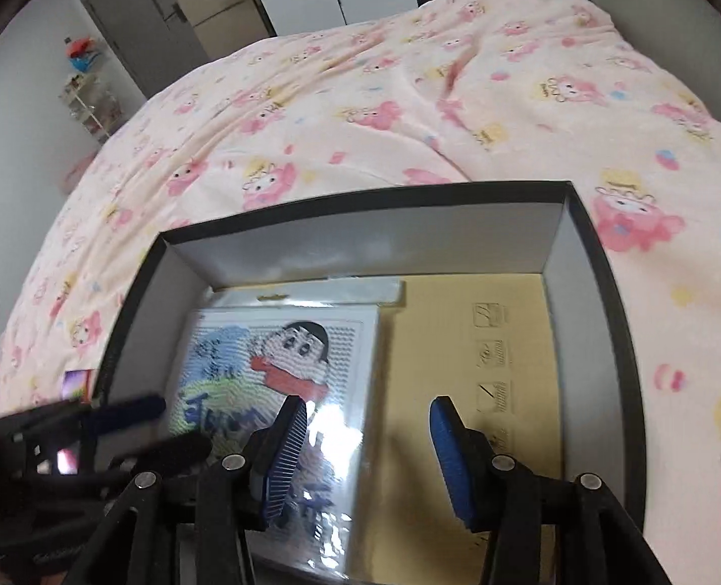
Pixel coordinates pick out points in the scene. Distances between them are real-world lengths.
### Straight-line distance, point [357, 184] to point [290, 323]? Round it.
Roughly 16 cm.

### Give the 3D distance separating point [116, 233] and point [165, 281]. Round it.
My estimate is 32 cm.

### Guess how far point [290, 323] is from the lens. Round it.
Its depth is about 21 cm.

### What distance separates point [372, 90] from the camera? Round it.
Point [372, 90] sits about 41 cm away.

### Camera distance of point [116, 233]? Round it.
40 cm, roughly.

